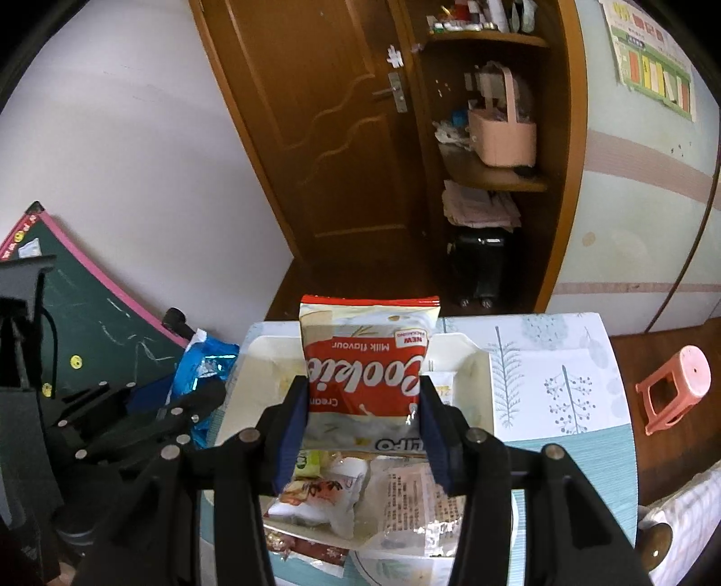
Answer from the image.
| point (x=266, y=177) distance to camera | 1286 mm |
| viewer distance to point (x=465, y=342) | 311 mm |
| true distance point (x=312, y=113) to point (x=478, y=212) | 850 mm |
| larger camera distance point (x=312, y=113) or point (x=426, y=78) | point (x=312, y=113) |
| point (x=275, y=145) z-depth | 1152 mm |
